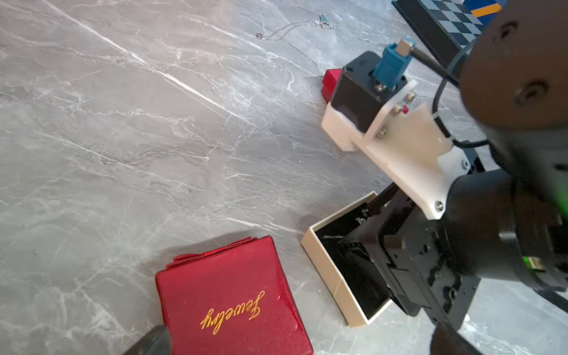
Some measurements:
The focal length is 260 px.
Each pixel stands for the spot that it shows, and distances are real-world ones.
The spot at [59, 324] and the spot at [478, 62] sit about 0.273 metres from each other.
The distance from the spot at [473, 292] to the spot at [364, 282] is 0.083 metres.
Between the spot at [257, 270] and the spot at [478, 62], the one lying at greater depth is the spot at [257, 270].
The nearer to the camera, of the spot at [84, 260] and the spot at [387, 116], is the spot at [387, 116].
